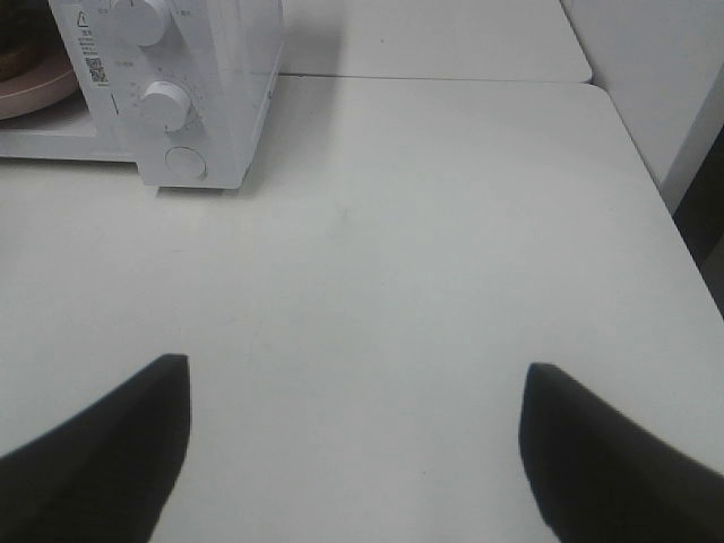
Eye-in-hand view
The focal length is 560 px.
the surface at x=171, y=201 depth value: 53.3 cm.
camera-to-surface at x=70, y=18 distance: 41.8 cm.
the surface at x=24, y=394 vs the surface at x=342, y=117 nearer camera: The surface at x=24, y=394.
